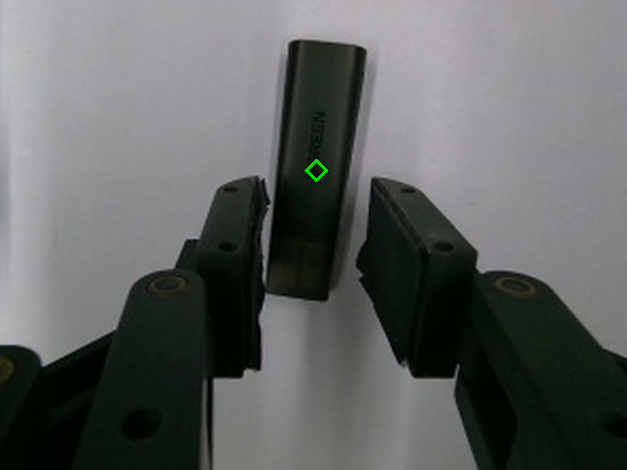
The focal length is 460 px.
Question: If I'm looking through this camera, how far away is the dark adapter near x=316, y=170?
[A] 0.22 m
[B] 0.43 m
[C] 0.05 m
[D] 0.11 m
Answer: D

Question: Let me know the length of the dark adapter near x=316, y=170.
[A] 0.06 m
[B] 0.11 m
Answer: A

